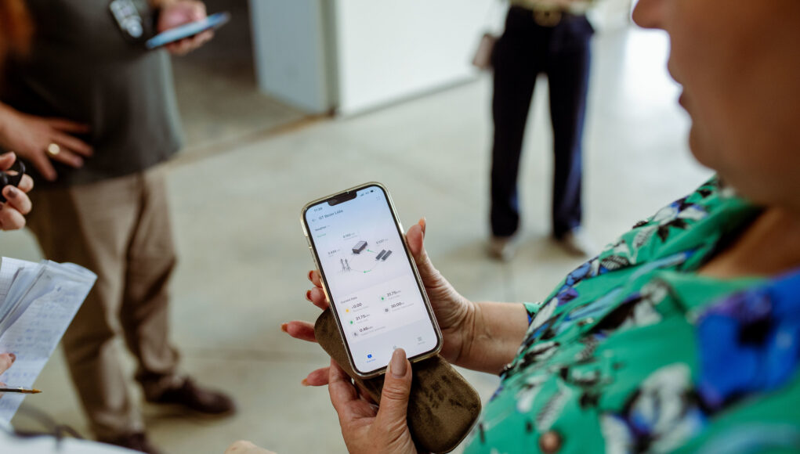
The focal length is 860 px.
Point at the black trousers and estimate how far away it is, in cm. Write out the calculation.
Location: (515, 109)
Opposite edges: (512, 233), (532, 12)
Apparent size = sqrt((532 - 512)**2 + (233 - 12)**2) = 222 px
Real size ~ 89.6 cm
Distance = focal length * real size / apparent size = 860 * 89.6 / 222 = 347.1 cm
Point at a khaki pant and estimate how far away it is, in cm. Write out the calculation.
Location: (119, 290)
Opposite edges: (105, 181), (126, 433)
Apparent size = sqrt((126 - 105)**2 + (433 - 181)**2) = 253 px
Real size ~ 73.8 cm
Distance = focal length * real size / apparent size = 860 * 73.8 / 253 = 250.9 cm
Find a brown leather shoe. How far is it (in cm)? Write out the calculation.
Location: (197, 399)
Opposite edges: (148, 399), (235, 406)
Apparent size = sqrt((235 - 148)**2 + (406 - 399)**2) = 87 px
Real size ~ 28.8 cm
Distance = focal length * real size / apparent size = 860 * 28.8 / 87 = 284.7 cm
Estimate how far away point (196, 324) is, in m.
3.20
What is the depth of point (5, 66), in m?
2.20
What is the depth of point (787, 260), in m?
1.27
